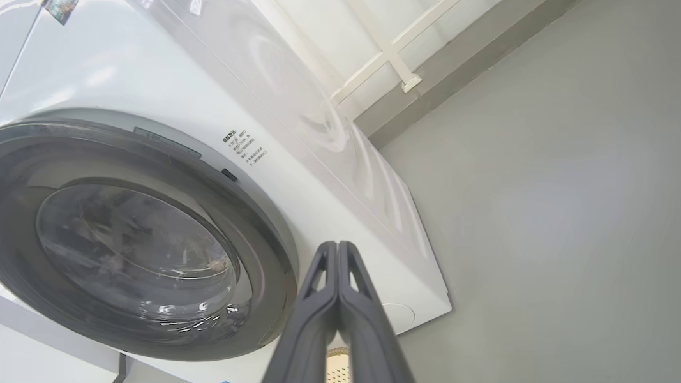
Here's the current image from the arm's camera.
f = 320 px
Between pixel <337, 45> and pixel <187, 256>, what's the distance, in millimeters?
Roughly 994 millimeters.
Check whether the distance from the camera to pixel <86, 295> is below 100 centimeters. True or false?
True.
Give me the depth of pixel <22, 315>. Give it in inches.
Roughly 53.1 inches.
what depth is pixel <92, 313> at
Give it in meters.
Roughly 0.509 meters.
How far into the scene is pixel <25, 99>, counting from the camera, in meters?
Roughly 0.329 meters.
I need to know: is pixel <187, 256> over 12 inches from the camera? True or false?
True.
